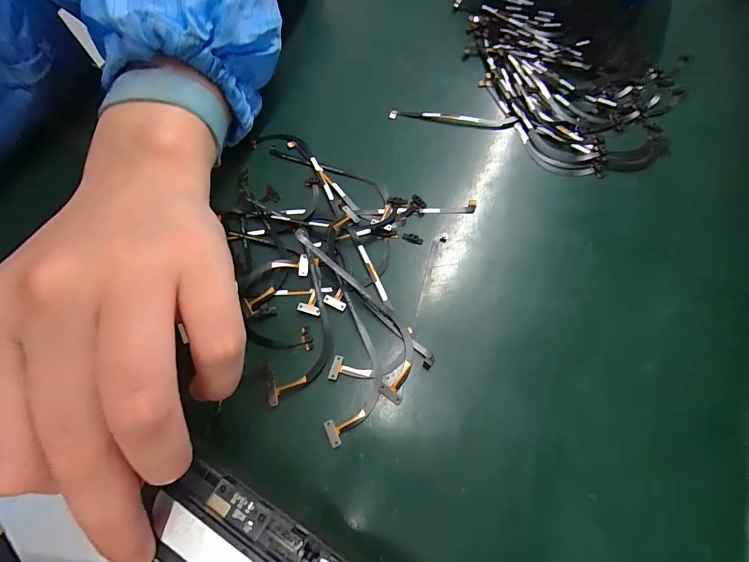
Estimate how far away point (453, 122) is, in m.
0.22
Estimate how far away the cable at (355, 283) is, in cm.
17.5
